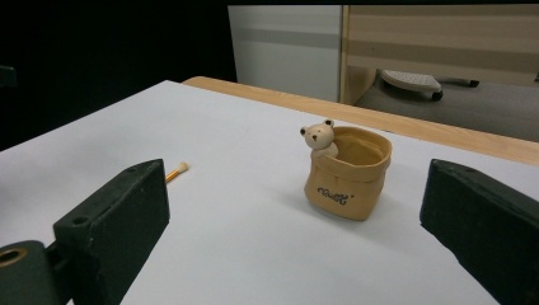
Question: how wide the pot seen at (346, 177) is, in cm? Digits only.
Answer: 7.3

